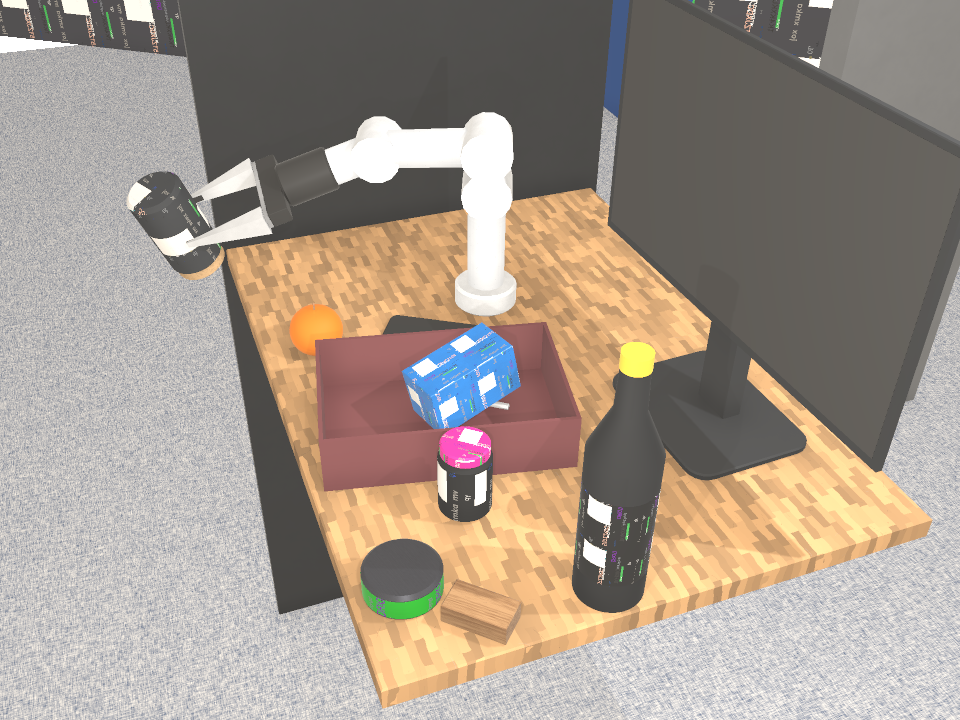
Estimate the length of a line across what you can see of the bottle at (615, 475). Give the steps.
Physical span ~ 7.4 cm
Opposite edges: (582, 470), (661, 483)
Span in pixels = sqrt((661 - 582)**2 + (483 - 470)**2) = 80 px
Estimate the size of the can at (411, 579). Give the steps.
Physical span ~ 8.2 cm
Opposite edges: (361, 579), (443, 579)
Span in pixels = 443 - 361 = 82 px
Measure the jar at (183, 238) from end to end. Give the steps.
Physical span ~ 16.5 cm
Opposite edges: (143, 177), (208, 275)
Span in pixels = sqrt((208 - 143)**2 + (275 - 177)**2) = 118 px
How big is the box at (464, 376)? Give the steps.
Physical span ~ 14.4 cm
Opposite edges: (413, 408), (512, 348)
Span in pixels = sqrt((512 - 413)**2 + (408 - 348)**2) = 116 px
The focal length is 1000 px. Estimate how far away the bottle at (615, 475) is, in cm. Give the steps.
Depth = focal length * physical span / span in pixels = 1000 * 7.4 / 80 = 92.5 cm
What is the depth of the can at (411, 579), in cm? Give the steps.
Depth = focal length * physical span / span in pixels = 1000 * 8.2 / 82 = 100.0 cm
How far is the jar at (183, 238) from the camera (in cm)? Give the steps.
Depth = focal length * physical span / span in pixels = 1000 * 16.5 / 118 = 139.8 cm
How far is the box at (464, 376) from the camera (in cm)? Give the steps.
Depth = focal length * physical span / span in pixels = 1000 * 14.4 / 116 = 124.1 cm
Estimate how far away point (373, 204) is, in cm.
165.0
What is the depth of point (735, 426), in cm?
124.3
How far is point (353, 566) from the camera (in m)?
1.065
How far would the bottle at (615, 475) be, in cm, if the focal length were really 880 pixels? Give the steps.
Depth = focal length * physical span / span in pixels = 880 * 7.4 / 80 = 81.4 cm
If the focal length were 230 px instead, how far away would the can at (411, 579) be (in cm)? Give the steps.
Depth = focal length * physical span / span in pixels = 230 * 8.2 / 82 = 23.0 cm
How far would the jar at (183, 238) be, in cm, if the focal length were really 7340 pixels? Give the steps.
Depth = focal length * physical span / span in pixels = 7340 * 16.5 / 118 = 1026.4 cm
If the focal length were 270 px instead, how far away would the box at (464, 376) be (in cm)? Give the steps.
Depth = focal length * physical span / span in pixels = 270 * 14.4 / 116 = 33.5 cm
